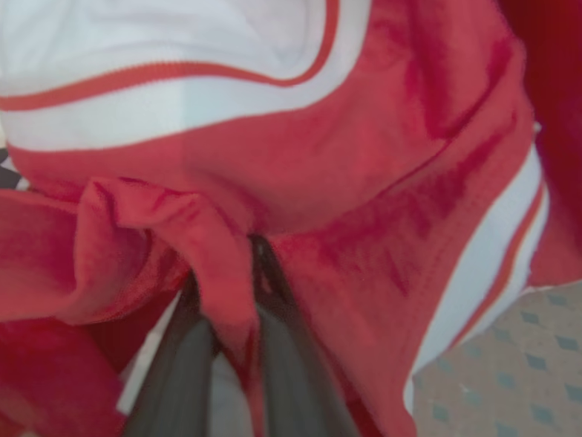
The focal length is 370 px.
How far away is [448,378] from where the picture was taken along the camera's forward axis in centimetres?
13.3

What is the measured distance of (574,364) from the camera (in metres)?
0.117

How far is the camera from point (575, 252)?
0.119 metres

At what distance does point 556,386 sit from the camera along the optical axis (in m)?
0.115

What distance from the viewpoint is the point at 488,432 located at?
0.376ft
